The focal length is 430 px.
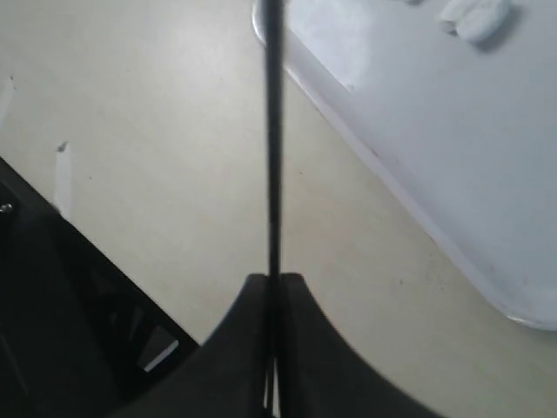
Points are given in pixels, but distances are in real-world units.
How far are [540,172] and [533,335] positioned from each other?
0.078m

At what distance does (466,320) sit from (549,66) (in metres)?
0.131

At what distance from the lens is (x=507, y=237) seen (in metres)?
0.213

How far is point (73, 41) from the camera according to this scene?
0.371 m

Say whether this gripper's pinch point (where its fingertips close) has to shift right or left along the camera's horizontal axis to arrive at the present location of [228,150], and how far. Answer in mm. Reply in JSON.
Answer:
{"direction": "left", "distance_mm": 33}

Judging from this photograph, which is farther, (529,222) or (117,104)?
(117,104)

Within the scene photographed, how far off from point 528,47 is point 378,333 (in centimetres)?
16.7

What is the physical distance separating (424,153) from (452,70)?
0.046m

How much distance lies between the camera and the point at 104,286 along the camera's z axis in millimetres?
350

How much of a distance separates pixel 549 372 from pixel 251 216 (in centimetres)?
17.7

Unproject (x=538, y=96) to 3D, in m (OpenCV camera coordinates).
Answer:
(0.127, -0.046, 0.211)

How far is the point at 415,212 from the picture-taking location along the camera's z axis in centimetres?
23.3

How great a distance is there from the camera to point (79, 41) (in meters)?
0.368

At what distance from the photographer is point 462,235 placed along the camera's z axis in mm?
222

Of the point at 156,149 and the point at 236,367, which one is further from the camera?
the point at 156,149

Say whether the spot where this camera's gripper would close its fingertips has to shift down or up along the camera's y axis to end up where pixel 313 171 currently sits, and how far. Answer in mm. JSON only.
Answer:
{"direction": "up", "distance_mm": 43}

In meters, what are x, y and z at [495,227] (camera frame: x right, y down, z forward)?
(0.109, 0.018, 0.216)

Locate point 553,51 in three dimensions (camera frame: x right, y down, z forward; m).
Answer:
(0.134, -0.067, 0.210)

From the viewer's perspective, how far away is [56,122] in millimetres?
373

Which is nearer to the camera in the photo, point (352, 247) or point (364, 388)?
point (364, 388)

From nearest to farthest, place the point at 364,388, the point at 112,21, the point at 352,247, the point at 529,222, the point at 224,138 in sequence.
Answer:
the point at 364,388
the point at 529,222
the point at 352,247
the point at 224,138
the point at 112,21

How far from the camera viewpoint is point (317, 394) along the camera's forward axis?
2.51 inches

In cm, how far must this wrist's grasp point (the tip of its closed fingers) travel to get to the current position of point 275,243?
14.8

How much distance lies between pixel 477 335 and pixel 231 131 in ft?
0.617

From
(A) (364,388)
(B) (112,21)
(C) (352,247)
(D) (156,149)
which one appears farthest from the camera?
(B) (112,21)

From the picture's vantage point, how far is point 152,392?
0.213 feet

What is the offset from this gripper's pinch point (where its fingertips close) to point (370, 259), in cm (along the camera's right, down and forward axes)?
(5.3, 0.7, 12.3)
